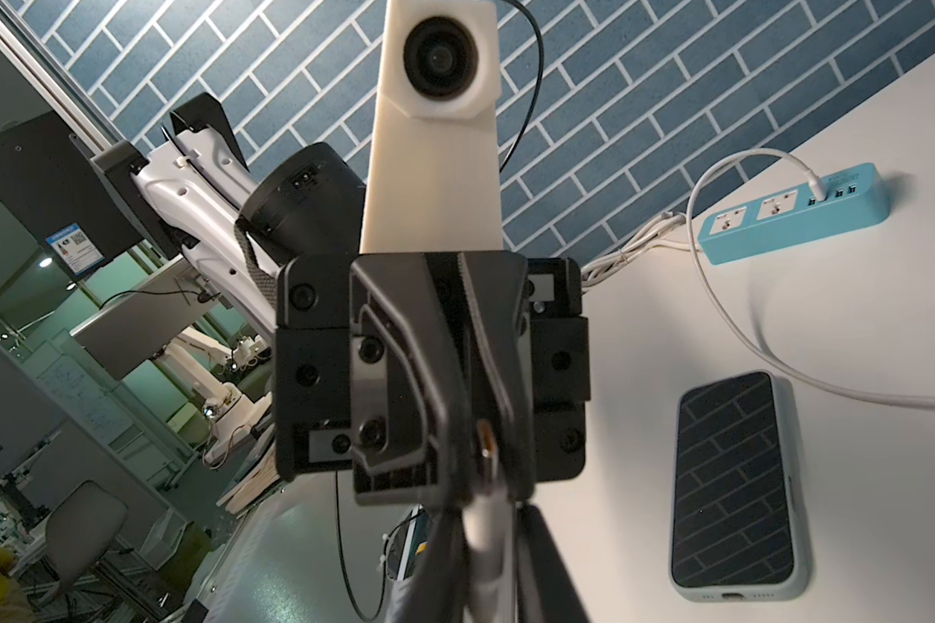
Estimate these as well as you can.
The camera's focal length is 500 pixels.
Tell me how wide the phone is.
(1) 7.1 cm
(2) 3.8 cm

1

Tell which is farther away: the blue power strip or the phone.
(1) the phone
(2) the blue power strip

2

How long do you think the phone is?
(1) 25.0 cm
(2) 14.2 cm

2

Would you say the blue power strip is wider than 2 cm?
(1) Yes
(2) No

1

